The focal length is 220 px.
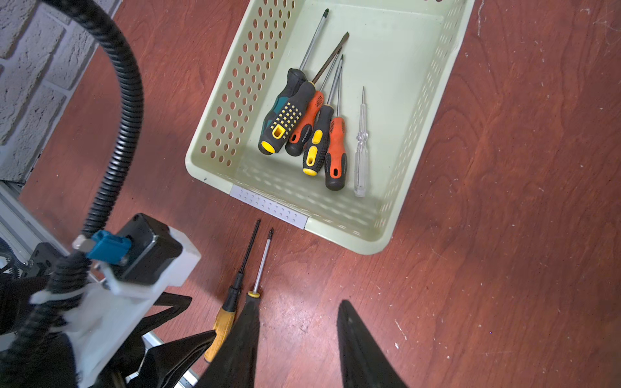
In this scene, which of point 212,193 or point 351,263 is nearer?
point 351,263

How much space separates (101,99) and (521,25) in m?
0.64

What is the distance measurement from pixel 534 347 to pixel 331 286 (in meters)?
0.19

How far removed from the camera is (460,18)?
0.18 m

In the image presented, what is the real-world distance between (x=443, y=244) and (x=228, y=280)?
25.5 centimetres

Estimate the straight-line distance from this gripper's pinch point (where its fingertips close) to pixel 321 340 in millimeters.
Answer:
180

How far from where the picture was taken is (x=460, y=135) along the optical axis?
9.56 inches

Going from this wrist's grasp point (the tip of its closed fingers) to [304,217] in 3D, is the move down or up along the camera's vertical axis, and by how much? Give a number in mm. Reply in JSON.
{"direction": "up", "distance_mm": 30}

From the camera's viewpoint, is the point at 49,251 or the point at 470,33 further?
the point at 49,251

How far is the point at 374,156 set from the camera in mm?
261

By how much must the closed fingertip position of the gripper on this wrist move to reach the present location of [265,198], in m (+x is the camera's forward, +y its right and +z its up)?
(0.103, -0.035, 0.045)

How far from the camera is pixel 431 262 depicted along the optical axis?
9.04 inches

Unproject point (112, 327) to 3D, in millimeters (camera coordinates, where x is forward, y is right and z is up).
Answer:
(140, -123, -82)

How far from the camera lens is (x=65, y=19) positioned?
455 mm

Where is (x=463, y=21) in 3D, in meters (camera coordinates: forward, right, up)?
(0.179, 0.132, 0.131)

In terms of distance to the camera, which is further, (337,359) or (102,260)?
(337,359)

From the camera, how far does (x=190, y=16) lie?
0.38m

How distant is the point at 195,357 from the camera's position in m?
0.21

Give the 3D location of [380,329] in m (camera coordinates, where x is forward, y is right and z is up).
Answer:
(0.230, 0.082, -0.136)

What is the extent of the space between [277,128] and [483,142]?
22.5cm

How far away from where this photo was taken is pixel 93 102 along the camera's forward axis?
0.40 meters

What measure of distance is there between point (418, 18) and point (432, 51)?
0.153ft

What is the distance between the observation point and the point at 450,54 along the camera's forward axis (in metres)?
0.18

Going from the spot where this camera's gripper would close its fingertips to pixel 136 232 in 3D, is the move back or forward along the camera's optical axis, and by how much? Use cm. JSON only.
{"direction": "forward", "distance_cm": 5.0}

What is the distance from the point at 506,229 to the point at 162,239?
30.8 centimetres

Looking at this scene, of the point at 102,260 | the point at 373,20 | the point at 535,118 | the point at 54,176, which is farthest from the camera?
the point at 54,176

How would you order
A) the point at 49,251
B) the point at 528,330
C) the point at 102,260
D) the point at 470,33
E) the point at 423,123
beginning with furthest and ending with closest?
the point at 49,251 → the point at 470,33 → the point at 528,330 → the point at 423,123 → the point at 102,260
